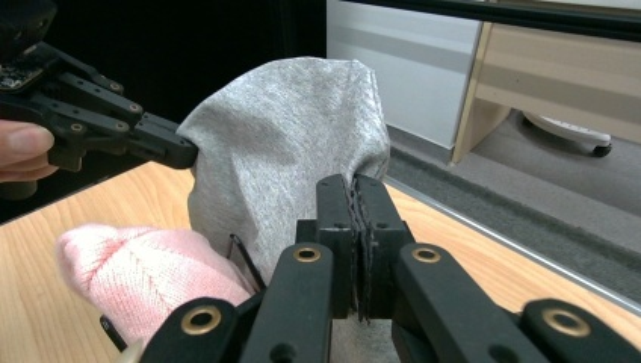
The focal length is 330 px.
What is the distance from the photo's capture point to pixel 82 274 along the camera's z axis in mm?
126

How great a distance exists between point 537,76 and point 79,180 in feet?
5.710

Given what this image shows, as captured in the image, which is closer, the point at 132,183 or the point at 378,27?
the point at 132,183

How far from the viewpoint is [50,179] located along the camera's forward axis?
1239mm

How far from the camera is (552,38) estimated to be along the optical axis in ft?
3.306

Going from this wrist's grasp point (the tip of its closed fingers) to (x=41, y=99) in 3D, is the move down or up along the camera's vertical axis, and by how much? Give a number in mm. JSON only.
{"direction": "up", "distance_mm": 52}

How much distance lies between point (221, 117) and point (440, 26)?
124.2 centimetres

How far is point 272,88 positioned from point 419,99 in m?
1.348

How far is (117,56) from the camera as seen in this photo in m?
1.159

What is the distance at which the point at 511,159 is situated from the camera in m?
1.458

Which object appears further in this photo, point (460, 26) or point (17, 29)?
point (460, 26)

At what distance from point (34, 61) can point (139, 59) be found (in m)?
1.206

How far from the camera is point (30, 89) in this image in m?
0.182

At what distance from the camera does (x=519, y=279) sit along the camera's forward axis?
33.8 centimetres

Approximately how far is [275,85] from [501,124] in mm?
1798

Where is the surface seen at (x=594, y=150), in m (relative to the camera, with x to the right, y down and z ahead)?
(1.229, -0.138, 1.456)

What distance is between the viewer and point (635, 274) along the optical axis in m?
0.989

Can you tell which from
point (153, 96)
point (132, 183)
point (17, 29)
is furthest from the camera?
point (153, 96)

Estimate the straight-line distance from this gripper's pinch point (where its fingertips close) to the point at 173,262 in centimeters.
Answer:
8.3

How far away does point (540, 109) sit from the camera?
1.124 metres

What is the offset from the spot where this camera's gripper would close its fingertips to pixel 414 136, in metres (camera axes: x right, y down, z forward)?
(0.431, -0.212, 1.408)

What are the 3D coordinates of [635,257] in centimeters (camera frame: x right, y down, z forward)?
(99.9, 24.2, 103.4)

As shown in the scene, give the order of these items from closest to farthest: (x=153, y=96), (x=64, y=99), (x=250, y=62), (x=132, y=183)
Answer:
(x=64, y=99)
(x=132, y=183)
(x=153, y=96)
(x=250, y=62)

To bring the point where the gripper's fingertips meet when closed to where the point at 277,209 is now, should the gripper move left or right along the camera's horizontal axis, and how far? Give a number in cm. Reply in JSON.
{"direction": "left", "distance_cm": 3.2}

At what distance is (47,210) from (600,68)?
1.362 m

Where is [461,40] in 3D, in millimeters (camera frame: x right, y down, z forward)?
(510, -507, 1173)

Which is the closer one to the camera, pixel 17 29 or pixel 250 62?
pixel 17 29
